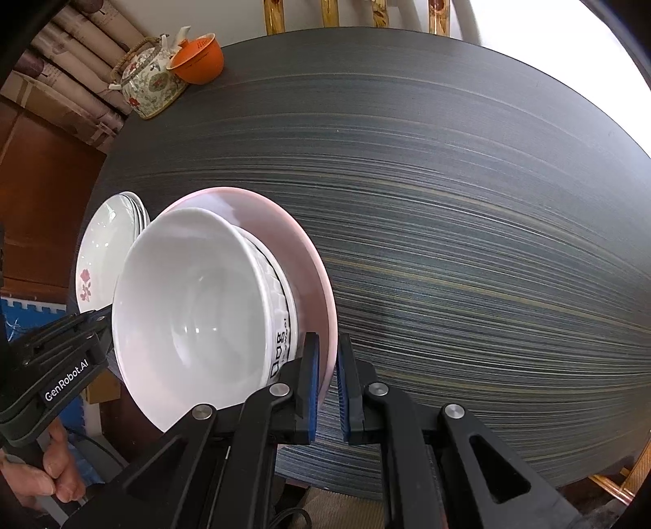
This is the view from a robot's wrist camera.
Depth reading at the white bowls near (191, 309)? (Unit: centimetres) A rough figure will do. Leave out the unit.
15

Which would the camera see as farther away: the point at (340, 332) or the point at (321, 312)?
point at (340, 332)

